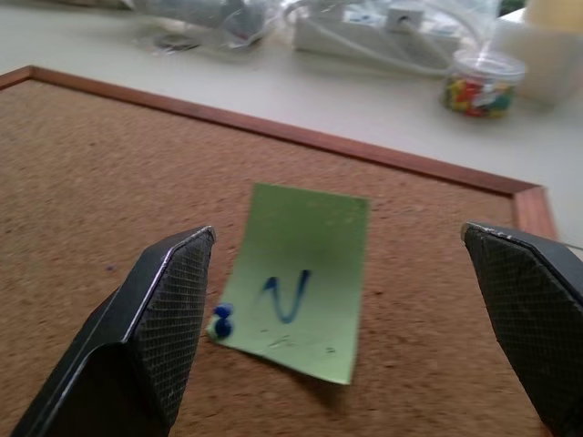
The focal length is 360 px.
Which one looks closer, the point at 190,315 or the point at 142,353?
the point at 142,353

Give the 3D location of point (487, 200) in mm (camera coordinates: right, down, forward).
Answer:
(114, -10, 200)

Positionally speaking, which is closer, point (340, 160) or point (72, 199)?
point (72, 199)

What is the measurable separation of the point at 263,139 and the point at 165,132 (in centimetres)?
6.5

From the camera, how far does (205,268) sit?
0.319 feet

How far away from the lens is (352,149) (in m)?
0.229

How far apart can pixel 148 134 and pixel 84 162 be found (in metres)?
0.045

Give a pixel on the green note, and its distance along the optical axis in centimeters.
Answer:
(300,278), 14.7 centimeters

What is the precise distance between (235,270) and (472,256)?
9.2 centimetres

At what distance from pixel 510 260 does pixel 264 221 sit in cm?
9.6

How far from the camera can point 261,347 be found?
0.128m

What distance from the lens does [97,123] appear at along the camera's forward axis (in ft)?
0.788

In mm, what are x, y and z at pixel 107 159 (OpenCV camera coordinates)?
(-106, -35, 209)

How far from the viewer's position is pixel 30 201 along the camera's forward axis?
7.04 inches

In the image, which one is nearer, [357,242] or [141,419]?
[141,419]

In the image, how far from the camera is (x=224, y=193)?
19.2 centimetres

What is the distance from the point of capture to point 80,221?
17.0 centimetres

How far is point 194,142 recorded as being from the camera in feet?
0.750
